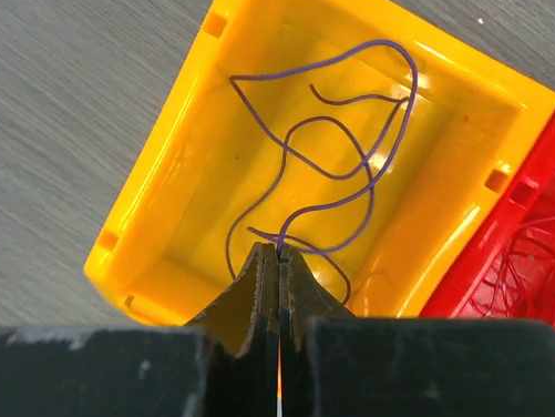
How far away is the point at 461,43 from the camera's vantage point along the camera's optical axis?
140 millimetres

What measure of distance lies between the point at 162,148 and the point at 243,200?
0.269ft

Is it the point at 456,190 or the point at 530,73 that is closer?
the point at 456,190

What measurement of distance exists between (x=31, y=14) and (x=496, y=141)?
235mm

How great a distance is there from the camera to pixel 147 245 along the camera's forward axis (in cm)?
20.1

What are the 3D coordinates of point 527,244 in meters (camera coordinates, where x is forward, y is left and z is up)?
(0.223, -0.131, -0.019)

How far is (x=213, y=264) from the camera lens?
0.244 meters

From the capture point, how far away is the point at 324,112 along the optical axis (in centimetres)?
22.2

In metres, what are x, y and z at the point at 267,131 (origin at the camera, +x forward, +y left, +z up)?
(0.223, 0.005, 0.040)

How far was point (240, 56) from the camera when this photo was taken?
0.174 meters

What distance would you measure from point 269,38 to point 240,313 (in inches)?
6.00

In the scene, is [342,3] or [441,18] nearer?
[342,3]

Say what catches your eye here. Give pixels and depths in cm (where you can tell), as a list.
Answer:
- bin [219, 158]: 22.8 cm
- thin purple cable [383, 42]

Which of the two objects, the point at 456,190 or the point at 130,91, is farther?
the point at 130,91

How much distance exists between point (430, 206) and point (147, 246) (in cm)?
12.7

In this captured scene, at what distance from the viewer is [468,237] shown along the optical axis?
152mm

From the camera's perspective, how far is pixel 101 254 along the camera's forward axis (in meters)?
0.168

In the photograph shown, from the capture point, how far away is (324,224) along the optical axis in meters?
0.234
